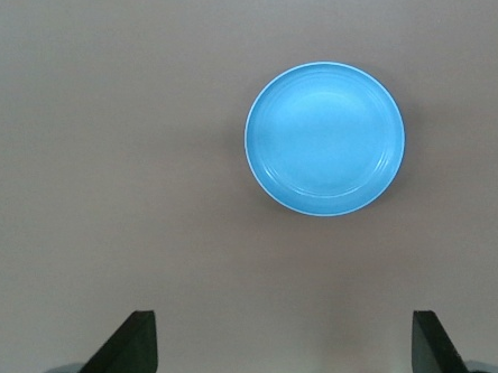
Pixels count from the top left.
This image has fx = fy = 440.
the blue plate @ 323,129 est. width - 19.5 cm.
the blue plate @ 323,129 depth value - 55.1 cm.
